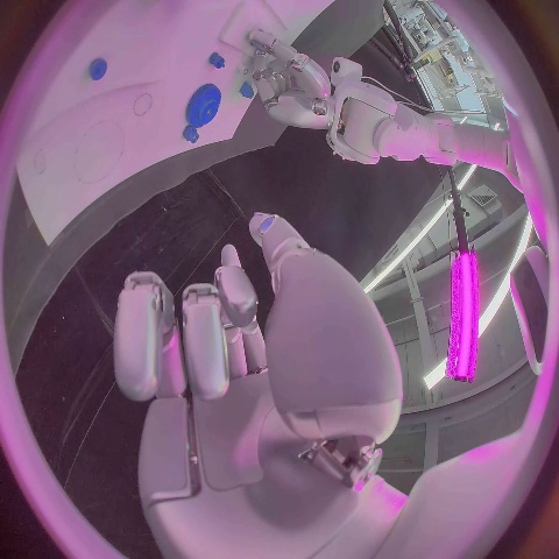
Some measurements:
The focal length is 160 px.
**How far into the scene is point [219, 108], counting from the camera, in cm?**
approximately 20.6 cm

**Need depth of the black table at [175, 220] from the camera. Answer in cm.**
approximately 67.5 cm

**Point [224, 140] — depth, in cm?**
approximately 30.7 cm

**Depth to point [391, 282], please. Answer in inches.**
approximately 98.6 in

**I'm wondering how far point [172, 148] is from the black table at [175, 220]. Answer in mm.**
approximately 592 mm

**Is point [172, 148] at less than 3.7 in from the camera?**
no

